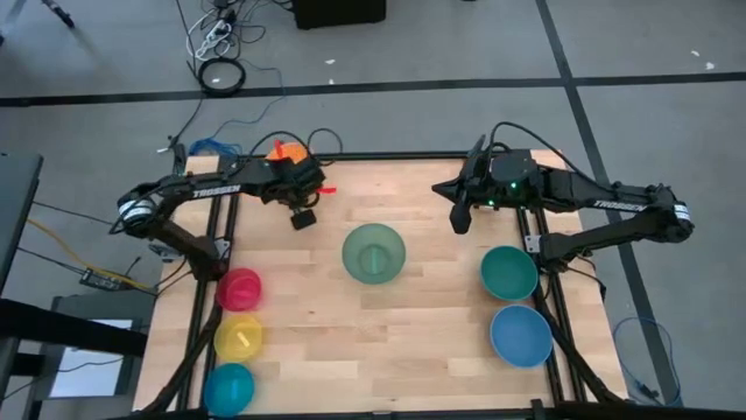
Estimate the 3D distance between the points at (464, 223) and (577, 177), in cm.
21.8
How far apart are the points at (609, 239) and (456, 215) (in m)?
0.368
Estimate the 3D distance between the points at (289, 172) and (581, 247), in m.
0.693
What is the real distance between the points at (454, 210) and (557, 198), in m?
0.184
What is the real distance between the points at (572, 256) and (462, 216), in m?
0.370
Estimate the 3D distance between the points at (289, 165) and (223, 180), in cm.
24.4
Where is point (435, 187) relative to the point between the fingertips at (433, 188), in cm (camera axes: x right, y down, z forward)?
0.3, -0.2, -1.0
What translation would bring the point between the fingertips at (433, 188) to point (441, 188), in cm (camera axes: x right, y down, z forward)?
1.4, 0.1, -2.3
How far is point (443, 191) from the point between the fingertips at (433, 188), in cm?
3.3
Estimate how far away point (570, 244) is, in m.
0.882
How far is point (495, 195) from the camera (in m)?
0.722
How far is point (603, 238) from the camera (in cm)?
81.8
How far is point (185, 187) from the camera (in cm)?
69.1
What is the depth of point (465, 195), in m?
0.754
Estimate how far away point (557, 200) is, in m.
0.662
